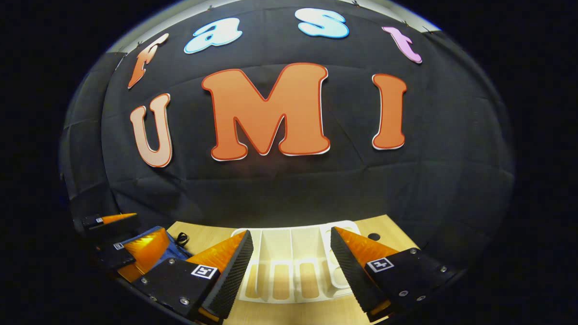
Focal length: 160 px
How much distance separates the camera from the point at (382,184)? -> 525 millimetres
How much distance separates the camera from the point at (315,136)? -> 439 millimetres
How much distance separates the camera from the point at (191,230)? -> 577 millimetres
How much distance separates the camera from the point at (381,187)? -> 530 millimetres
How much distance separates the camera from the point at (164,148)? -> 433 millimetres
How much distance separates the camera from the point at (402,223)? -> 628 millimetres
What is the depth value of the point at (278,220)? -> 572 millimetres
So how far is the point at (278,220) from the point at (191,230)? -> 454 millimetres
